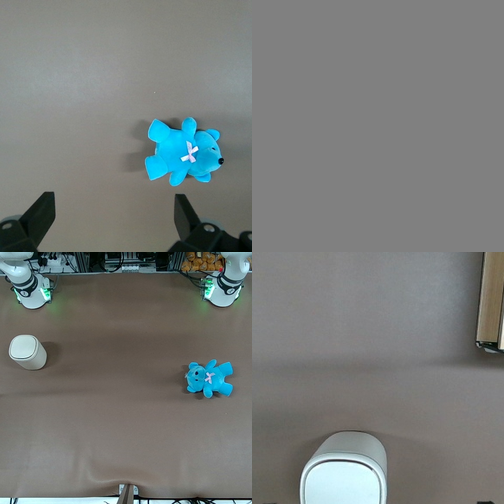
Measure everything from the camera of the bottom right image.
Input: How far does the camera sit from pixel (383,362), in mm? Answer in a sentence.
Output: The distance between the lens and pixel (383,362) is 598 millimetres.
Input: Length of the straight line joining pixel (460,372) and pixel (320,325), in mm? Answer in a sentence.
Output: Between pixel (460,372) and pixel (320,325), the distance is 263 millimetres.
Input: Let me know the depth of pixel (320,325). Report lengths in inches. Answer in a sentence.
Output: The camera is separated from pixel (320,325) by 23.5 inches.
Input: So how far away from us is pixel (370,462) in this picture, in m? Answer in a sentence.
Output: Pixel (370,462) lies at roughly 0.506 metres from the camera.
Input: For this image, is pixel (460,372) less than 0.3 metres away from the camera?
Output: No
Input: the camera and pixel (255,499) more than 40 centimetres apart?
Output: Yes
